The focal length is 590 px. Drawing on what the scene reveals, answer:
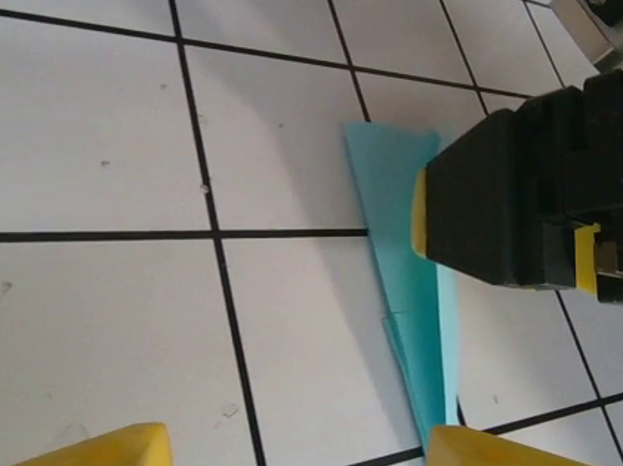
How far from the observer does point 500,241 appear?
0.195 meters

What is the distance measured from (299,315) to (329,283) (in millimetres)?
23

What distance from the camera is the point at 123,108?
24.2 cm

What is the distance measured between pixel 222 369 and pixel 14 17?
6.53 inches

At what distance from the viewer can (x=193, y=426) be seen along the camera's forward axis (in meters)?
0.201

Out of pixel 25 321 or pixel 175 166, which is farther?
pixel 175 166

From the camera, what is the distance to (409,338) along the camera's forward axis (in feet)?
0.868

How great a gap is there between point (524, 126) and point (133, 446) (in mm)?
167

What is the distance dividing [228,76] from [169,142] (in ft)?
0.174

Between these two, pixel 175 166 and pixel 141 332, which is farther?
pixel 175 166

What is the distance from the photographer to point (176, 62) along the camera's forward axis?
266 millimetres

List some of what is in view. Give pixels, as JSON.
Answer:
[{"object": "paper plane", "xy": [407, 255]}]

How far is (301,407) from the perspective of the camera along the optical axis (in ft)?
0.737

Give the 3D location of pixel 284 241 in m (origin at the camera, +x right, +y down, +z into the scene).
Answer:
(-0.012, 0.004, 0.254)

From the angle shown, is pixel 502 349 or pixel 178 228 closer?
pixel 178 228

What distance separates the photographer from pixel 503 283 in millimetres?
194

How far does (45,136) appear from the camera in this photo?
21.9 cm

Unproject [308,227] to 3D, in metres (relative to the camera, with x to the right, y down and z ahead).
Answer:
(-0.002, -0.003, 0.264)
